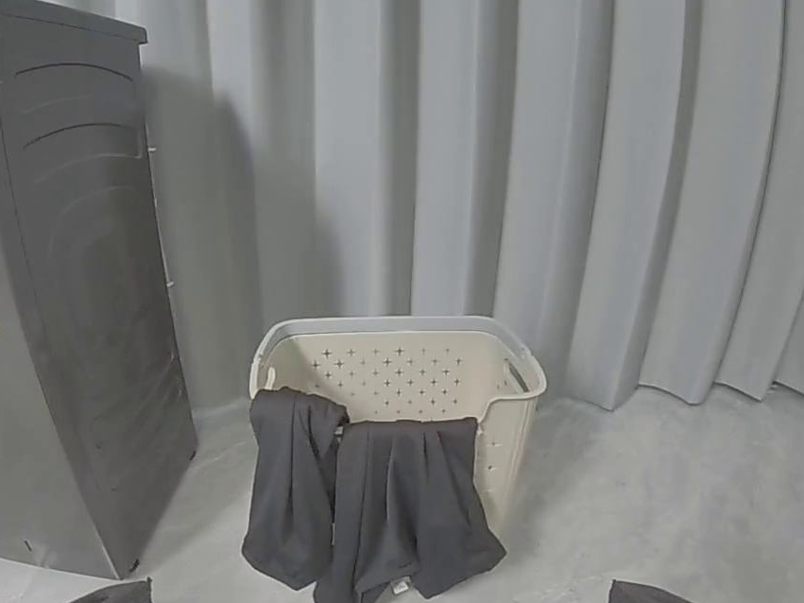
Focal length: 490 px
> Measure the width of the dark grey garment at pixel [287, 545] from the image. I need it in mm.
Around 95 mm across.
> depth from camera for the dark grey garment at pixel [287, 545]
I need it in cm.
Approximately 54.5 cm.
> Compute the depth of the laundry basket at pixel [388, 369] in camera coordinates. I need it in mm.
It's 824 mm away.
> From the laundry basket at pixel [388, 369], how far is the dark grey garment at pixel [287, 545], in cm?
My estimate is 36.3 cm.
